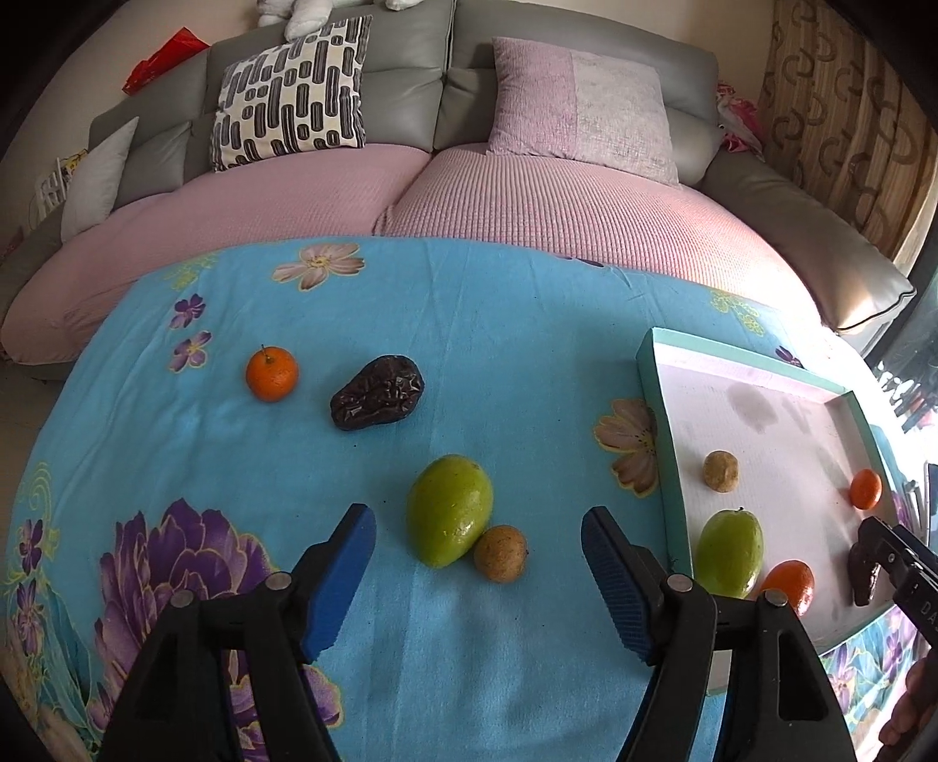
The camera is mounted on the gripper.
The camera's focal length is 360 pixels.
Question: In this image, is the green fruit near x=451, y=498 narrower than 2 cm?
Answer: No.

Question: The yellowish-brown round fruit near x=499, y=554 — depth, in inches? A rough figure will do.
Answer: 6 in.

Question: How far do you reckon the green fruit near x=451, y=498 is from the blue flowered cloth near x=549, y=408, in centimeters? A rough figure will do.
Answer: 10 cm.

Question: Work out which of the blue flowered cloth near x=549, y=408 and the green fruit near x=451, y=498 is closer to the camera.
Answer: The green fruit.

